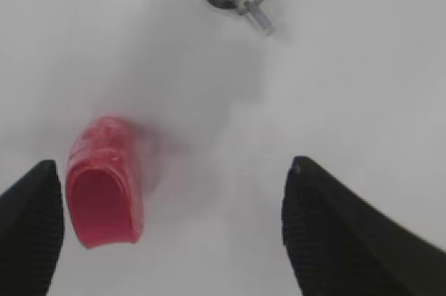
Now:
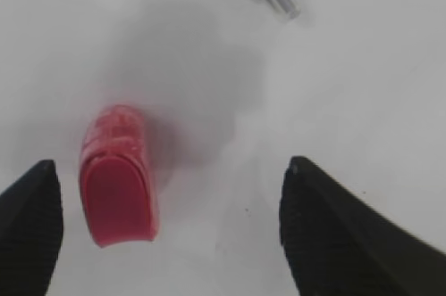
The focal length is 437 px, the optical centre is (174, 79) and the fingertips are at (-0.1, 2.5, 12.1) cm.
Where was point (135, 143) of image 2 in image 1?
[117, 153]
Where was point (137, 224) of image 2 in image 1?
[119, 228]
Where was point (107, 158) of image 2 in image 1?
[90, 168]
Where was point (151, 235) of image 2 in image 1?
[134, 238]
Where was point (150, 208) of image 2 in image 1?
[132, 213]
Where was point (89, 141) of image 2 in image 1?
[76, 152]
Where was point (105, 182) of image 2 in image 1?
[88, 190]
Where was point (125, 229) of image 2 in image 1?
[109, 232]
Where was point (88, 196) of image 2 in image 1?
[73, 203]
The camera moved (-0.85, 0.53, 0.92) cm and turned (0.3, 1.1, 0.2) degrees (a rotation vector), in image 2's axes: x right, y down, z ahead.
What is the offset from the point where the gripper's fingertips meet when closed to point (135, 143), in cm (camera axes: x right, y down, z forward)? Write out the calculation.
In image 1: (117, 153)
Lens distortion: small
Without the rotation = (117, 153) rotated by (-0.3, -1.1, -0.2) degrees = (109, 156)
Parallax in x = 109 - 135 = -26 px
Pixels from centre = 109 - 174 = -65 px
Depth = (focal length * move right - pixels from centre * move ahead) / parallax = (437 * (-0.85) - (-65) * 0.92) / (-26) = (-371.45 - (-59.8)) / (-26) = -311.65 / (-26) = 12.0 cm
Right of the camera = (x - centre x) * depth / focal length = (135 - 174) * 12.0 / 437 = -1.1 cm
Down from the camera = (y - centre y) * depth / focal length = (143 - 79) * 12.0 / 437 = 1.8 cm
Offset = (right, down, depth) - fingertips = (-1.1, 1.8, 12.0) - (-0.1, 2.5, 12.1) = (-1.0, -0.7, -0.1) cm
If I closed now, would that point be between the fingertips? yes
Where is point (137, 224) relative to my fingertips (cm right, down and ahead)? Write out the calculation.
In image 1: (119, 228)
Lens distortion: small
Without the rotation = (119, 228) rotated by (-0.3, -1.1, -0.2) degrees = (111, 231)
Parallax in x = 111 - 137 = -26 px
Pixels from centre = 111 - 174 = -63 px
Depth = (focal length * move right - pixels from centre * move ahead) / parallax = (437 * (-0.85) - (-63) * 0.92) / (-26) = (-371.45 - (-57.96)) / (-26) = -313.49 / (-26) = 12.1 cm
Right of the camera = (x - centre x) * depth / focal length = (137 - 174) * 12.1 / 437 = -1.0 cm
Down from the camera = (y - centre y) * depth / focal length = (224 - 79) * 12.1 / 437 = 4.0 cm
Offset = (right, down, depth) - fingertips = (-1.0, 4.0, 12.1) - (-0.1, 2.5, 12.1) = (-0.9, 1.5, 0.0) cm
If I closed now, would that point be between the fingertips? maybe
